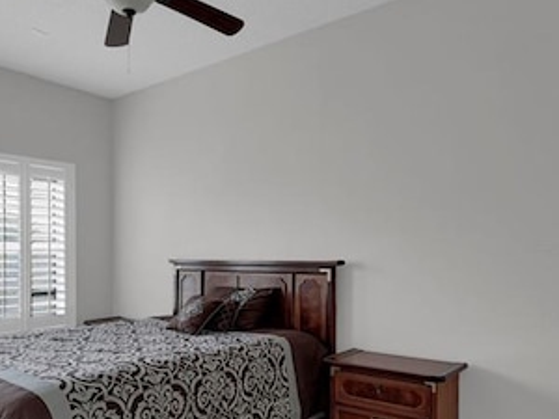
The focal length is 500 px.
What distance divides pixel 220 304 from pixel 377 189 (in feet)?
4.44

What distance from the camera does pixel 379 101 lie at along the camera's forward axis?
349 centimetres

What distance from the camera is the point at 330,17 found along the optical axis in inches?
146

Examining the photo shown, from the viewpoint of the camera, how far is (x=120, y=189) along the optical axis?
5351mm

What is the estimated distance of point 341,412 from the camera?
2930 millimetres

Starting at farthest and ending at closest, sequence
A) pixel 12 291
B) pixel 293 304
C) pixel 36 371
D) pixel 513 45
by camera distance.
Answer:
pixel 12 291, pixel 293 304, pixel 513 45, pixel 36 371

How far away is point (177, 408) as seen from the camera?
240 centimetres

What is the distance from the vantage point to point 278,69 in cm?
406

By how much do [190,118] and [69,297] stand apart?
218cm

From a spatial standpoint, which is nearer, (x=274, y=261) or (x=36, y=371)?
(x=36, y=371)

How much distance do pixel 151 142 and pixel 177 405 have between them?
3.21 metres

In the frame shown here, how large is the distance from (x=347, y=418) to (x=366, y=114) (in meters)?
2.01

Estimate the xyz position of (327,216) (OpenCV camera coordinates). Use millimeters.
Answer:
(336, 70, 3673)

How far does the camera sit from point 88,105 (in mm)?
5262

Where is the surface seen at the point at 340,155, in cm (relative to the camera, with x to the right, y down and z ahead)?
(42, -37, 364)

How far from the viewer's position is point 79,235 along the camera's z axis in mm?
5057

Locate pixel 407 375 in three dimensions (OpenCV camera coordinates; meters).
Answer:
(0.70, 0.93, 2.71)

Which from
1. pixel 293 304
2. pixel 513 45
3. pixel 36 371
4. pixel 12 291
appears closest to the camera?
pixel 36 371

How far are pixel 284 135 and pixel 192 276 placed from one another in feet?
4.91

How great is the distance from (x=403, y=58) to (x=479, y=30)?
0.48 metres

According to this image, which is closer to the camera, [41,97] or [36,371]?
[36,371]

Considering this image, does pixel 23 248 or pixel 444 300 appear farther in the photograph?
pixel 23 248

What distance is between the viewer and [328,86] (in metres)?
3.75
